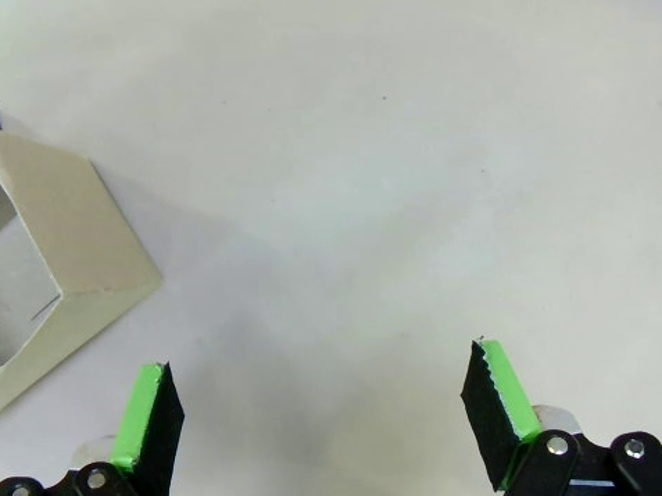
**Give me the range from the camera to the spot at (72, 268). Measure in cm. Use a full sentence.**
From where the picture was taken, the spot at (72, 268) is about 17.3 centimetres away.

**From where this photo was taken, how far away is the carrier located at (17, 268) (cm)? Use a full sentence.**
The carrier located at (17, 268) lies at roughly 25.0 centimetres from the camera.

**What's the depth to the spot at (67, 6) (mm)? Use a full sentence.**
From the viewpoint of this photo, the spot at (67, 6) is 256 millimetres away.

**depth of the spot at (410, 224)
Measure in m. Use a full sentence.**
The distance between the lens and the spot at (410, 224) is 0.238 metres.

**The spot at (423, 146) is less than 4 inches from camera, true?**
No.

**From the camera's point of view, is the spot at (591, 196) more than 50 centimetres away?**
No.

